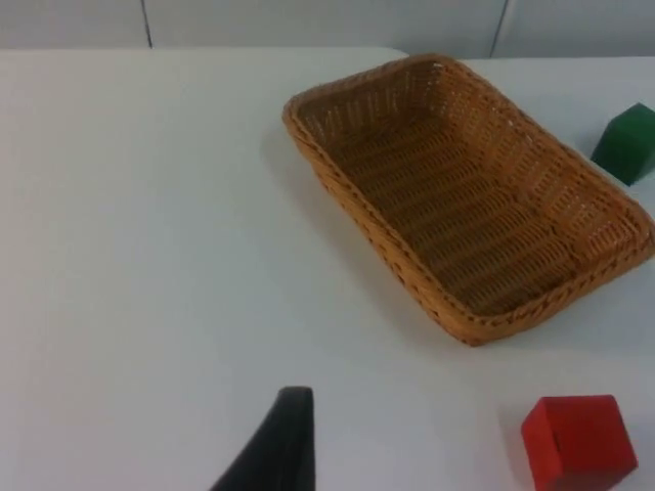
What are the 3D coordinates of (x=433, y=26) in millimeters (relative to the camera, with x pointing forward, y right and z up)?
(722, 115, 265)

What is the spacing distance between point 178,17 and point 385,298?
0.40 meters

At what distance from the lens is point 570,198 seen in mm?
533

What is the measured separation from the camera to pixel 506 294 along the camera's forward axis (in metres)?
0.50

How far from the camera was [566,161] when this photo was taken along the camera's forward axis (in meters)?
0.53

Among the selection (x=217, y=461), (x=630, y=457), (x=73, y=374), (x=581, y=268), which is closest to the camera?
(x=630, y=457)

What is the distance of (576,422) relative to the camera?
39.6 cm

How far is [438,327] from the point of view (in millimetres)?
493

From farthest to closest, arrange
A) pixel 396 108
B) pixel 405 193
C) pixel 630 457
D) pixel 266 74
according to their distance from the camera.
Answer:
pixel 266 74
pixel 396 108
pixel 405 193
pixel 630 457

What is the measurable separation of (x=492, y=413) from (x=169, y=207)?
31.8 cm

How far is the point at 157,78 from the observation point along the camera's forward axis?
0.66 metres

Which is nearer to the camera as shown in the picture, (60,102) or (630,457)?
(630,457)

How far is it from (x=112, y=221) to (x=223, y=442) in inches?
8.82

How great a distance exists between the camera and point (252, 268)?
51.7cm

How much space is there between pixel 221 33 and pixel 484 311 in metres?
0.43

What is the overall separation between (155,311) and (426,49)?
0.46 meters

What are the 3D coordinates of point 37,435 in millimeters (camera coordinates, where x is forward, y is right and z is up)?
(419, -195, -117)

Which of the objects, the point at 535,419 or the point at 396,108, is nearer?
the point at 535,419

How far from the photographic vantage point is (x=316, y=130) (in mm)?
579

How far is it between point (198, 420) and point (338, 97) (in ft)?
1.02

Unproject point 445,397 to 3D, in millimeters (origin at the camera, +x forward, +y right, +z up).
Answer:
(456, 82, -101)

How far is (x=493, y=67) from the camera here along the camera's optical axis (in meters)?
0.72
